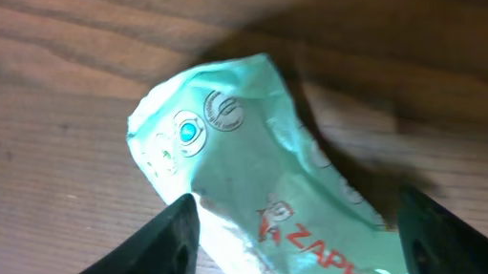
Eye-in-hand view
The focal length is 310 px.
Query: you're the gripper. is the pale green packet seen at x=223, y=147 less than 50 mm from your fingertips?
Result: yes
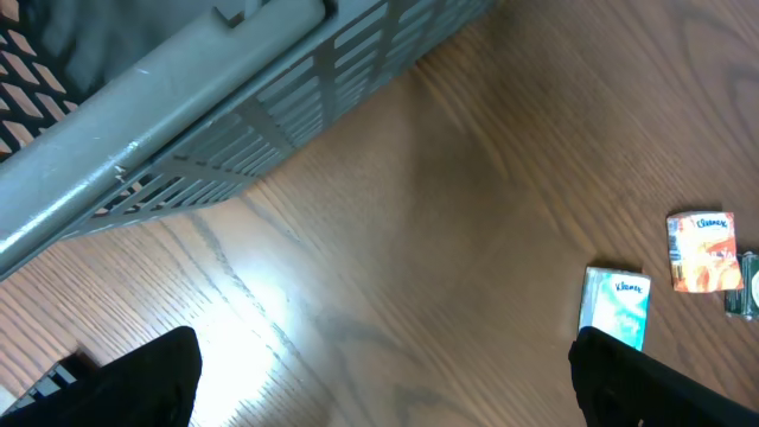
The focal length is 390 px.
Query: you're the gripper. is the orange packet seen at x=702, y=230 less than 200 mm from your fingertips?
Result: no
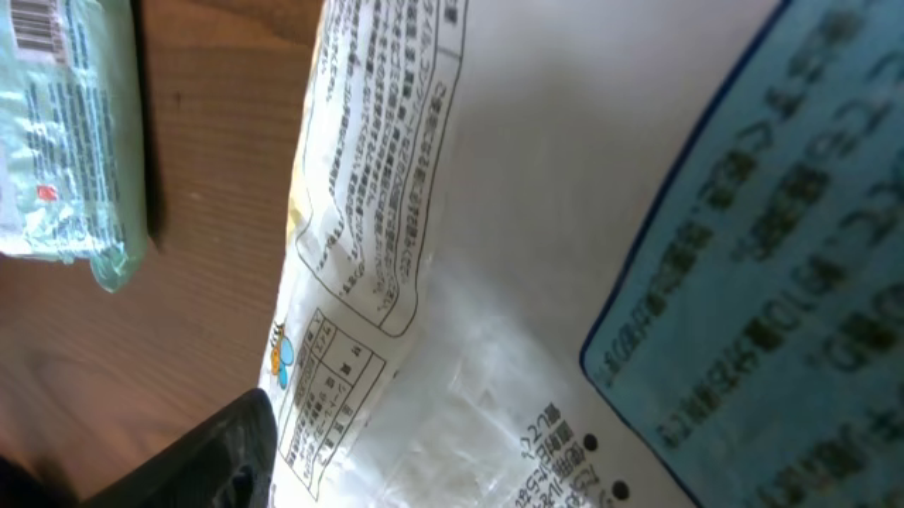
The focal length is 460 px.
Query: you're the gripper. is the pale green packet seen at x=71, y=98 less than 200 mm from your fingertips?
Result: yes
